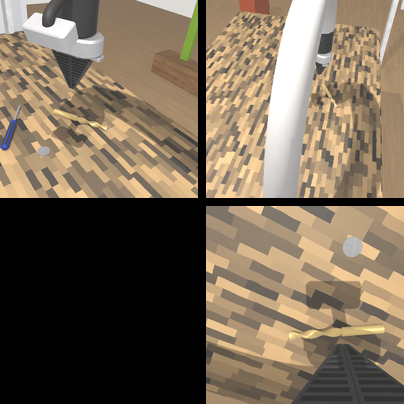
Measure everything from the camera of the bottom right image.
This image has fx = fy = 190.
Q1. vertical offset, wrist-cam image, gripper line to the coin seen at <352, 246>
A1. Up 5.9 cm.

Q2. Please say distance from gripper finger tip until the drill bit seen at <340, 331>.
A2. Approximately 12.7 cm.

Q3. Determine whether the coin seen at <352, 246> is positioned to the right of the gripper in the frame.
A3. Yes.

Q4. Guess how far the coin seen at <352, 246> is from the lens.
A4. Approximately 22.6 cm.

